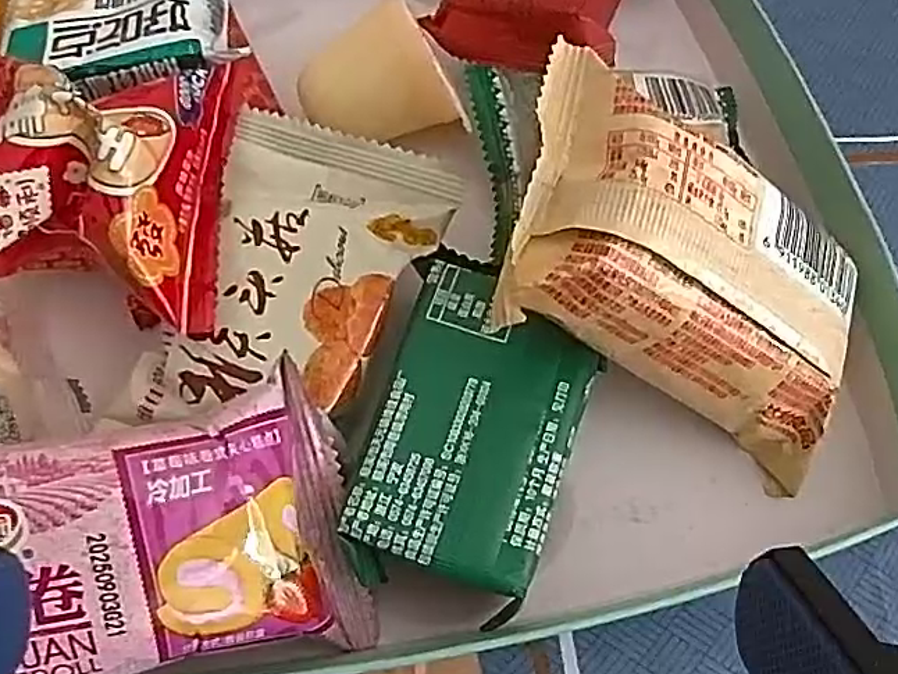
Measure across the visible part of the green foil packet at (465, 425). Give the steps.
True span ≈ 4.1 cm
Opposite edges: (379, 396), (567, 460)
Span in pixels = √((567 − 379)² + (460 − 396)²) = 199 px
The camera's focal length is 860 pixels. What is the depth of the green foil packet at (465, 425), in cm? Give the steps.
Distance = focal length × true span ÷ span in pixels = 860 × 4.1 ÷ 199 = 17.7 cm
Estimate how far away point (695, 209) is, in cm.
15.4
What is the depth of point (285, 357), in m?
0.172
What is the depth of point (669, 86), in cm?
21.8
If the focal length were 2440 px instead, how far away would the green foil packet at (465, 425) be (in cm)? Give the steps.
Distance = focal length × true span ÷ span in pixels = 2440 × 4.1 ÷ 199 = 50.3 cm
